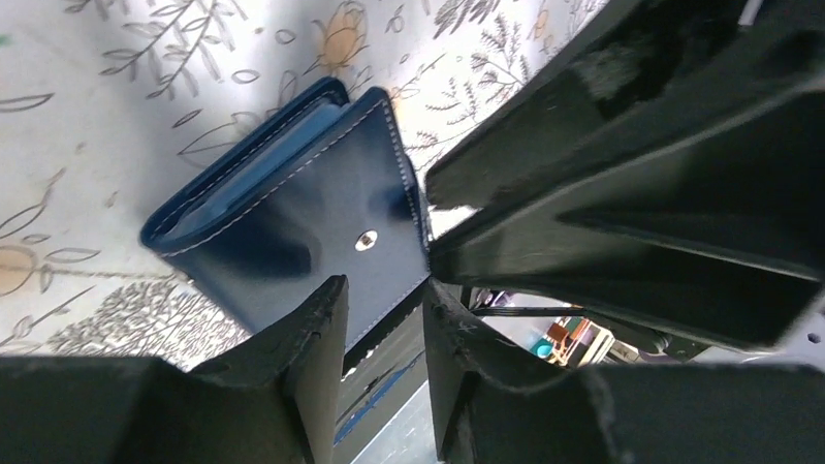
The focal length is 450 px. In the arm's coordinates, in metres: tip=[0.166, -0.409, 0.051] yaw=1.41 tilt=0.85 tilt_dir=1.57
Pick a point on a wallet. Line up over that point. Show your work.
Wallet: pixel (300, 211)
Where the gripper would land: (336, 251)
Error right in the picture ~ -0.010 m
Error up in the picture ~ 0.025 m
Picture right, in the arm's axes = (cos(yaw), sin(yaw)) = (cos(1.41), sin(1.41)) = (0.160, 0.987)
Picture up, in the arm's axes = (-sin(yaw), cos(yaw)) = (-0.987, 0.160)
Move = error right * picture right + error up * picture up = -0.010 * (0.160, 0.987) + 0.025 * (-0.987, 0.160) = (-0.026, -0.006) m
Goal = tip + move = (0.166, -0.409) + (-0.026, -0.006) = (0.140, -0.415) m
Length of the move = sqrt((-0.026)**2 + (-0.006)**2) = 0.027 m
Already lined up (within 0.02 m)? 0.027 >= 0.02, so no
